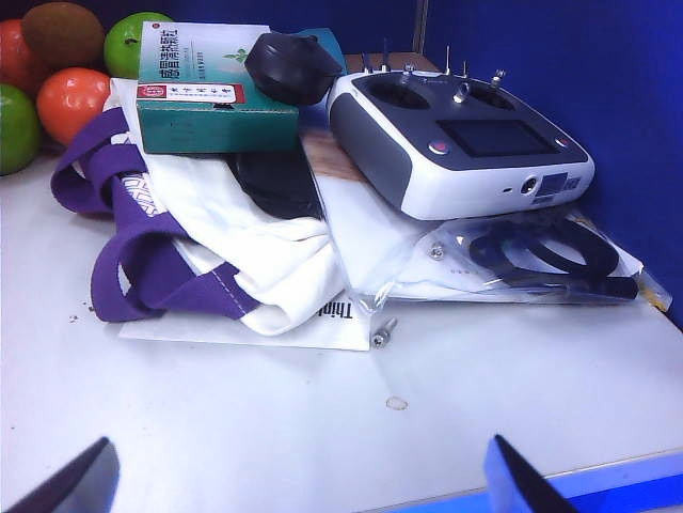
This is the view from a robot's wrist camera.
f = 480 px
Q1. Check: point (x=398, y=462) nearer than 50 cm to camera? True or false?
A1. true

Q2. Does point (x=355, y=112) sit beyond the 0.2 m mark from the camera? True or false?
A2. true

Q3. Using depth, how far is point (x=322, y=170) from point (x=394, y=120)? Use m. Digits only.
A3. 0.064

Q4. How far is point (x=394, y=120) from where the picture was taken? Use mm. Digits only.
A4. 319

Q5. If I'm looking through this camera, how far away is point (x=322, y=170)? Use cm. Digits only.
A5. 35.1

